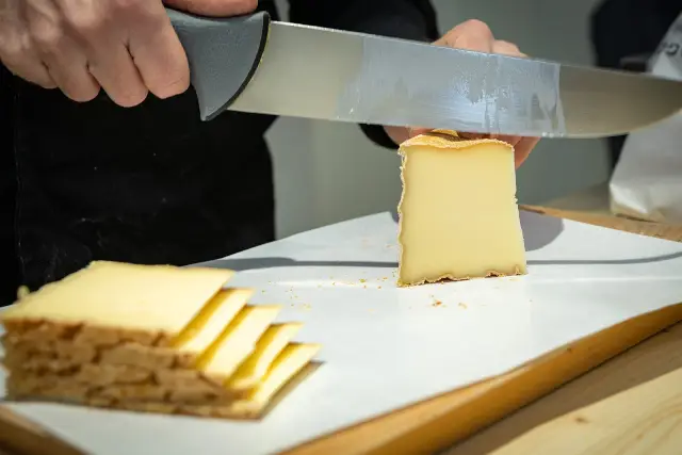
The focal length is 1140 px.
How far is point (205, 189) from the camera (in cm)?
81.0
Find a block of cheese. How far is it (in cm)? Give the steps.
Pixel: (458, 210)
Endpoints: (452, 131), (464, 278)
Apparent size = √((464 - 452)² + (278 - 131)²) = 147 px
True size ≈ 8.8 cm
Distance from the camera = focal length × true size / apparent size = 1140 × 8.8 / 147 = 68.2 cm
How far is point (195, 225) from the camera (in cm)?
80.6
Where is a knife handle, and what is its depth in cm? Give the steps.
Pixel: (221, 55)
Endpoints: (212, 118), (225, 18)
Apparent size = √((225 - 212)² + (118 - 18)²) = 101 px
True size ≈ 5.6 cm
Distance from the camera = focal length × true size / apparent size = 1140 × 5.6 / 101 = 63.2 cm
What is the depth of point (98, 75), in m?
0.636
